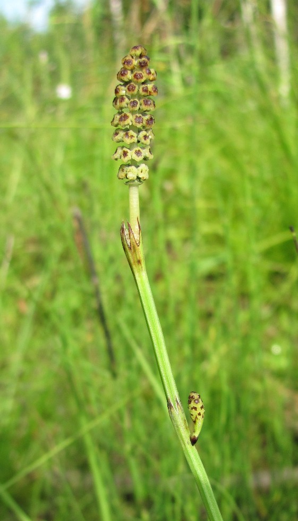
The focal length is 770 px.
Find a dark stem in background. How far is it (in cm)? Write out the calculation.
Position in the image: (93, 278)
Edges: (74, 208), (114, 375)
Size in pixels = √((114 - 74)² + (375 - 208)²) = 172 px
Physical size ≈ 5.4 cm
Depth = focal length × physical size / size in pixels = 770 × 5.4 / 172 = 24.2 cm
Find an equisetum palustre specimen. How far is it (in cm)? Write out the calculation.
Position in the image: (139, 153)
Edges: (127, 55), (194, 444)
Size in pixels = √((194 - 127)² + (444 - 55)²) = 395 px
Physical size ≈ 5.6 cm
Depth = focal length × physical size / size in pixels = 770 × 5.6 / 395 = 10.9 cm
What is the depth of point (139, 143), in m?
0.112
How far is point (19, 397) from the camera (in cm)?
30.9
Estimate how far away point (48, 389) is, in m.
0.301
